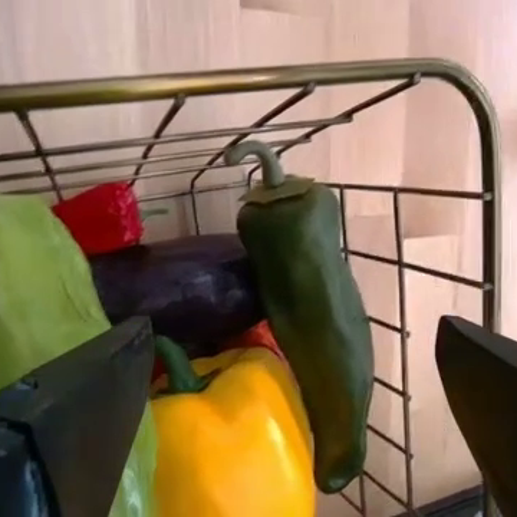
What lateral offset separates the dark green pepper at [306, 310] from the gripper's fingertips? I need it in centimetres. Tell me briefly.
Best guess: 0.6 cm to the right.
What lateral offset separates the purple aubergine at [165, 287] from the gripper's fingertips? I need it in centimetres. Tell me briefly.
Best guess: 4.7 cm to the left.
What lateral offset separates the yellow pepper at [230, 445] from the gripper's fingertips? I need it in centimetres. Tell me briefly.
Best guess: 1.9 cm to the left.
What distance along the pointing axis separates the jaws from the yellow pepper at [230, 445]? I need it in centimetres. Tell me briefly.
2.0 cm from the fingertips.
The yellow pepper at [230, 445] relative to the end effector axis, up/down, as seen from the wrist camera? I need it in centimetres. Answer in a sentence.
You need 5.1 cm down.
How far away does the purple aubergine at [165, 287] sit from the point where this was shot? I need it in centimetres. Tell me briefly.
18.3 cm from the camera.
